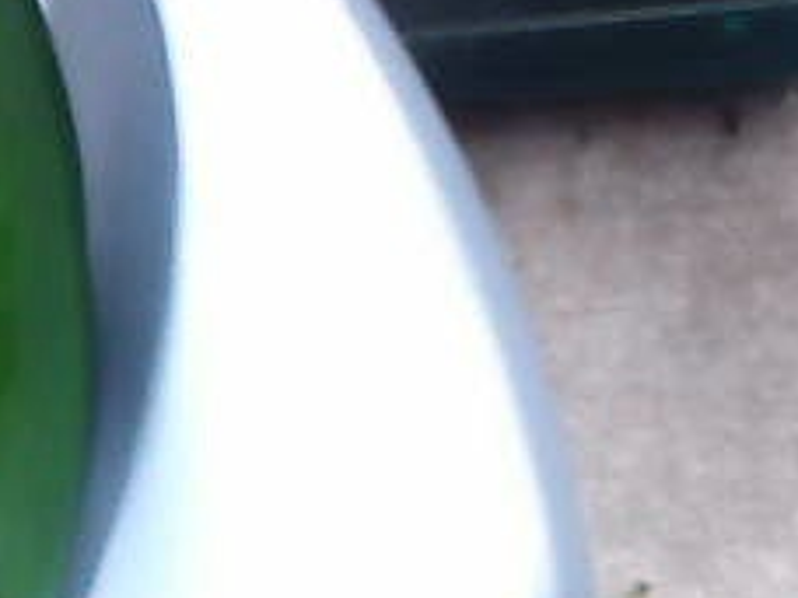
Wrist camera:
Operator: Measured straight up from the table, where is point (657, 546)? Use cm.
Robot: 0.0
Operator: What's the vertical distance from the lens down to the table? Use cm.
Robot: 19.4
